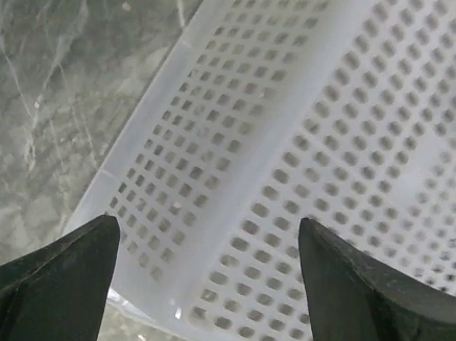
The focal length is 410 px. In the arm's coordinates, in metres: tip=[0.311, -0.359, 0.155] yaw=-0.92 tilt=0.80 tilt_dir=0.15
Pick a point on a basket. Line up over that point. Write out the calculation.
Basket: pixel (340, 113)
Going straight down, the gripper lands at: (171, 192)
Error right in the image ≈ 0.078 m
Error up in the image ≈ 0.040 m
Image right, in the arm's axes = (cos(yaw), sin(yaw)) = (cos(-0.92), sin(-0.92)) = (0.606, -0.796)
Image up, in the arm's axes = (-sin(yaw), cos(yaw)) = (0.796, 0.606)
Move = error right * image right + error up * image up = 0.078 * (0.606, -0.796) + 0.040 * (0.796, 0.606) = (0.079, -0.038) m
Goal = tip + move = (0.311, -0.359) + (0.079, -0.038) = (0.390, -0.397) m
Length of the move = sqrt(0.079^2 + (-0.038)^2) = 0.088 m
Lined up to begin with (within 0.02 m)? 0.088 >= 0.02, so no
